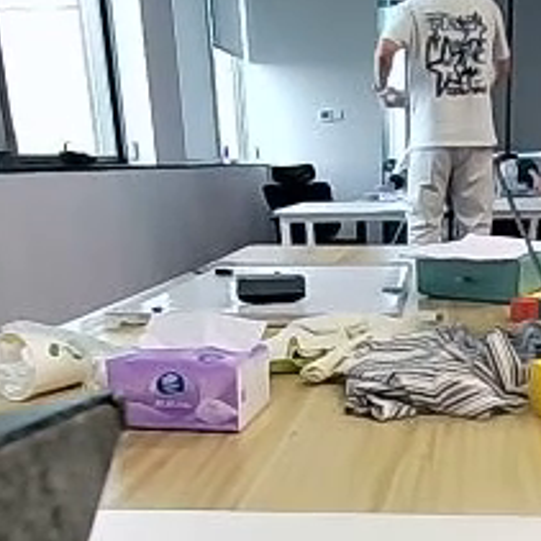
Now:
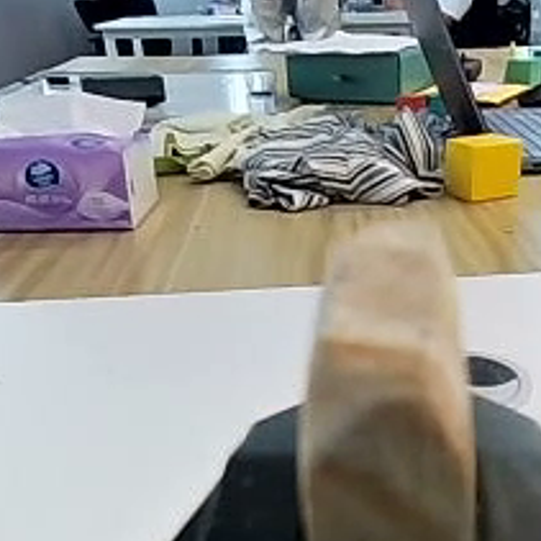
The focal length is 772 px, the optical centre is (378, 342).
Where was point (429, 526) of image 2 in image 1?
out of view
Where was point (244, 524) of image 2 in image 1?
on the gripper
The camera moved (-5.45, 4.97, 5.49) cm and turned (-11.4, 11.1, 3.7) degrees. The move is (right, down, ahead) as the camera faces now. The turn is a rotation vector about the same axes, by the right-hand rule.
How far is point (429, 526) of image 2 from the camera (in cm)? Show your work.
Match in image 1: out of view, so can't triangulate
Depth ≈ 6.0 cm
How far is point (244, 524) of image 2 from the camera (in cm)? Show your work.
Match in image 1: it moves with the camera, so can't triangulate
Depth ≈ 6.7 cm
